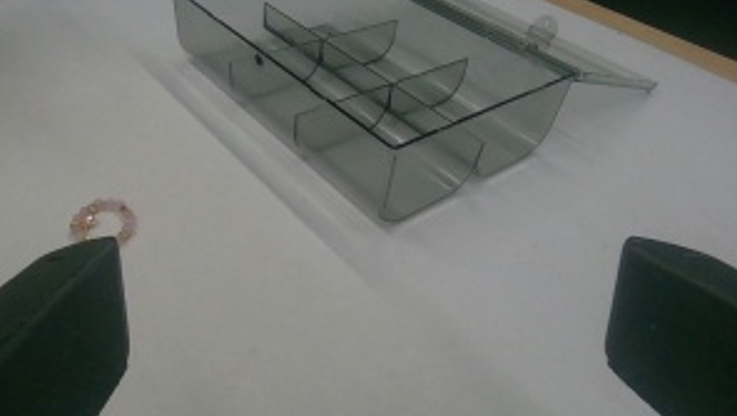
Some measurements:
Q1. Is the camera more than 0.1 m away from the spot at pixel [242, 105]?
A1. Yes.

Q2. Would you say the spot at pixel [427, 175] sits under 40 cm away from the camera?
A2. Yes.

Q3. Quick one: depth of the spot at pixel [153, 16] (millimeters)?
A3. It's 363 mm away.

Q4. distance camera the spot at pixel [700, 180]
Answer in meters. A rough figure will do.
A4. The camera is 0.30 m from the spot at pixel [700, 180].

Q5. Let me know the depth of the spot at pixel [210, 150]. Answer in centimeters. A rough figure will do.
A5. 26 cm or so.

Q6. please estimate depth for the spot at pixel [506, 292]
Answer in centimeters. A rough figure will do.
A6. Estimated at 22 cm.

